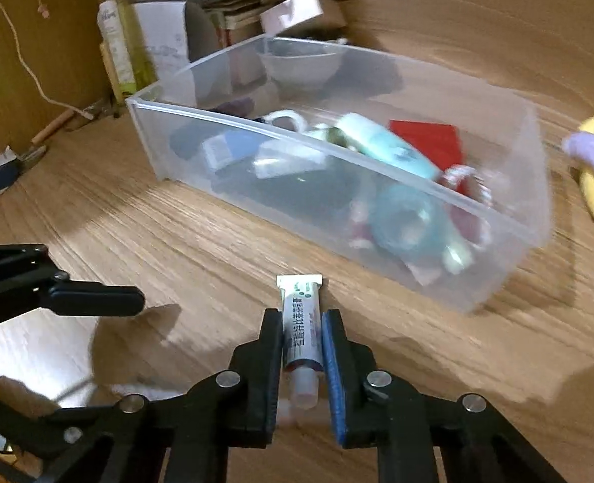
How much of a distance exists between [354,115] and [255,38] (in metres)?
0.152

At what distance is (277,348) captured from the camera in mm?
94

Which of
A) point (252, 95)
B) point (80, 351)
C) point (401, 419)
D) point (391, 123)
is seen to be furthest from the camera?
point (252, 95)

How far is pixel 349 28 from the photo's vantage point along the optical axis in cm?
31.1

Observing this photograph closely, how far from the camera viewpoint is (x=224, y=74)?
0.795 feet

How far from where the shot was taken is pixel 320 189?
148 millimetres

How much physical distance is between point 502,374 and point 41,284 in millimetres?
243

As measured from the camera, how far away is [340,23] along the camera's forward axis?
0.967 ft

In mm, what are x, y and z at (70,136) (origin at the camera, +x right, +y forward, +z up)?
(-318, 333, 148)

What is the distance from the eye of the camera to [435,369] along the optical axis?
0.135 metres

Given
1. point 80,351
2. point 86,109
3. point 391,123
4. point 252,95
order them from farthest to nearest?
1. point 86,109
2. point 252,95
3. point 391,123
4. point 80,351

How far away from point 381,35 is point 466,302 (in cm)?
31.4

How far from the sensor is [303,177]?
0.489 feet

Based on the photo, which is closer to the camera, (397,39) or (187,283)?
(187,283)

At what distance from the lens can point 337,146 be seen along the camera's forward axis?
0.415 feet

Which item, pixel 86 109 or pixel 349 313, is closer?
pixel 349 313

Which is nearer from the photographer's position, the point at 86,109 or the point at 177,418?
the point at 177,418

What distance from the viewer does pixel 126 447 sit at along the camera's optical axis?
0.164 ft

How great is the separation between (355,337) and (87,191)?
10.47 inches

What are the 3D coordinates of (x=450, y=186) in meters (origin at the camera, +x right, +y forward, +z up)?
(0.096, 0.176, 0.035)

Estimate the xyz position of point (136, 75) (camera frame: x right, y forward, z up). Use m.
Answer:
(-0.204, 0.316, 0.211)

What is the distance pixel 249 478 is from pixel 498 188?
0.257 m

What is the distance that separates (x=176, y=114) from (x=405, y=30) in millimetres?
279
